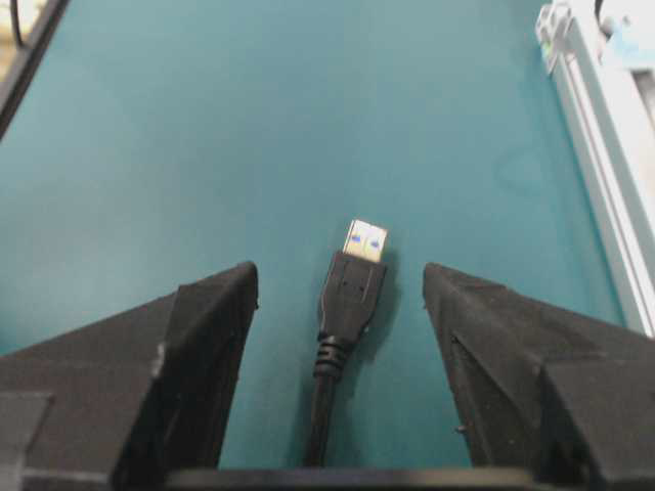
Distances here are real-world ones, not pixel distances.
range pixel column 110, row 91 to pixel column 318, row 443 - 159 millimetres
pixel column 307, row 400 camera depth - 184 millimetres
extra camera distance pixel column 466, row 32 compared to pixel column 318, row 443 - 102 millimetres
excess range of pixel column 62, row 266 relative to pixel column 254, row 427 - 29 millimetres
